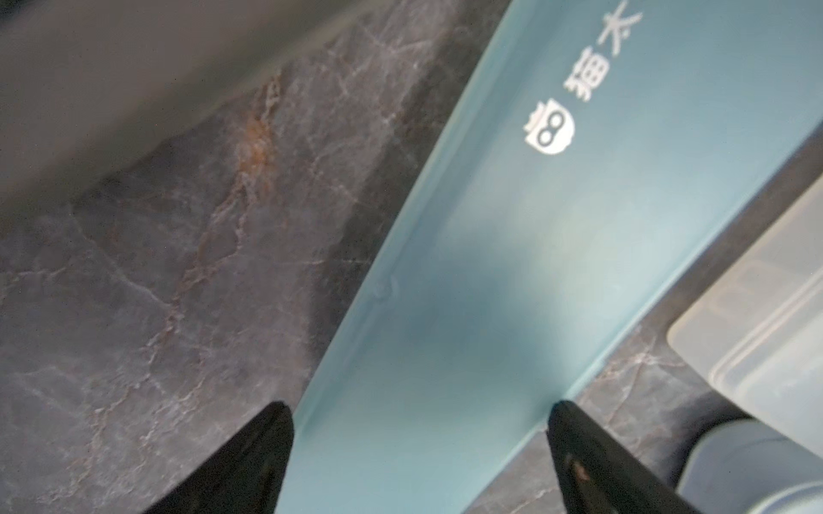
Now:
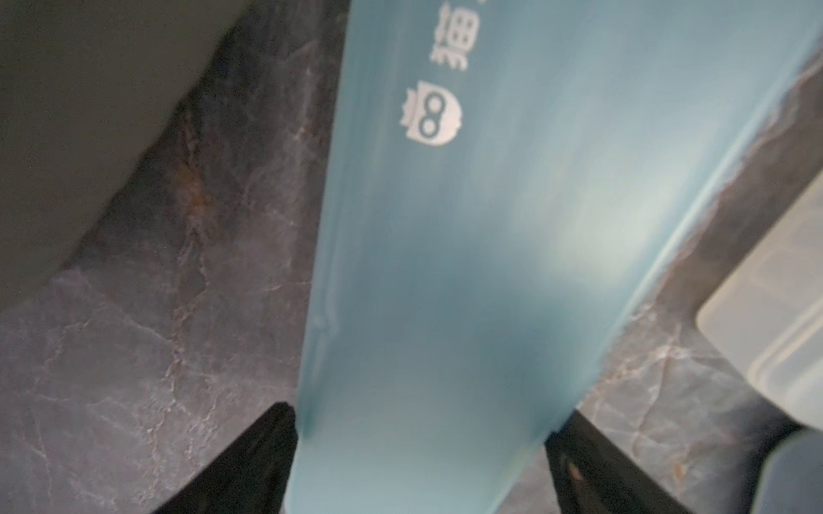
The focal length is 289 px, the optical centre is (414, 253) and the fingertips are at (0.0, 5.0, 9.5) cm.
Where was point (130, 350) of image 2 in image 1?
[108, 310]
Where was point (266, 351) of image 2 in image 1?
[285, 327]
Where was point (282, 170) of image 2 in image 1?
[361, 148]
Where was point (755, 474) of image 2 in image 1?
[681, 464]
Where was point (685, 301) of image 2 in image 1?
[662, 319]
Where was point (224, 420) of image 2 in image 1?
[207, 401]
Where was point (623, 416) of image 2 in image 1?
[599, 411]
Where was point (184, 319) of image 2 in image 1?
[196, 282]
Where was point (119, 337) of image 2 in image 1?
[98, 293]
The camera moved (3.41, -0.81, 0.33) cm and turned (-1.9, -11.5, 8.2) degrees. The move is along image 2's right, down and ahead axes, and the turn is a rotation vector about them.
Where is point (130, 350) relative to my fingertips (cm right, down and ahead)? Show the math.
In image 1: (108, 310)
Lens distortion: small
Without the rotation = (108, 310) rotated by (1.9, 11.5, -8.2) degrees = (220, 324)
Shift in x = 220 − 130 = 90 px
Pixels from centre = 220 − 414 = -194 px
Depth = (focal length × move right − pixels from centre × move ahead) / shift = (289 × 3.41 − (-194) × 0.33) / 90 = (985.49 − (-64.02)) / 90 = 1049.51 / 90 = 11.7 cm
Right of the camera ≈ -11.5 cm
Down from the camera ≈ 3.7 cm
From the fingertips = (right, down, depth) − fingertips = (-11.5, 3.7, 11.7) − (0.0, 5.0, 9.5) = (-11.5, -1.3, 2.2) cm
Is that point where the fingertips would close? no
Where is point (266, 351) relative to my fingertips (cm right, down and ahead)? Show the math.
In image 1: (285, 327)
Lens distortion: small
Without the rotation = (285, 327) rotated by (1.9, 11.5, -8.2) degrees = (360, 325)
Shift in x = 360 − 266 = 94 px
Pixels from centre = 360 − 414 = -54 px
Depth = (focal length × move right − pixels from centre × move ahead) / shift = (289 × 3.41 − (-54) × 0.33) / 94 = (985.49 − (-17.82)) / 94 = 1003.31 / 94 = 10.7 cm
Right of the camera ≈ -5.5 cm
Down from the camera ≈ 3.3 cm
From the fingertips = (right, down, depth) − fingertips = (-5.5, 3.3, 10.7) − (0.0, 5.0, 9.5) = (-5.5, -1.7, 1.2) cm
Is that point where the fingertips would close? no
